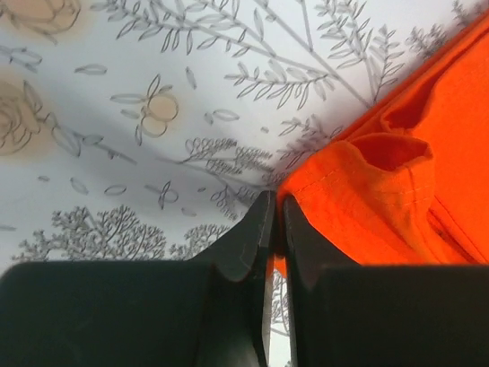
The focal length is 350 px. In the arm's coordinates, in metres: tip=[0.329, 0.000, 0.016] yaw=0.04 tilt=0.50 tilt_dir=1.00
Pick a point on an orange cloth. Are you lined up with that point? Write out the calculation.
Orange cloth: at (453, 173)
Going straight down, the gripper lands at: (276, 201)
Error right in the picture ≈ 0.085 m
Error up in the picture ≈ 0.003 m
Picture right, in the arm's axes = (cos(yaw), sin(yaw)) = (cos(0.04), sin(0.04)) = (0.999, 0.040)
Picture up, in the arm's axes = (-sin(yaw), cos(yaw)) = (-0.040, 0.999)
Move = error right × picture right + error up × picture up = 0.085 × (0.999, 0.040) + 0.003 × (-0.040, 0.999) = (0.085, 0.006) m
New position = tip + move = (0.329, 0.000) + (0.085, 0.006) = (0.414, 0.006) m
Distance to move = √(0.085² + 0.006²) = 0.085 m
Lined up (within 0.02 m)? 0.085 ≥ 0.02, so no
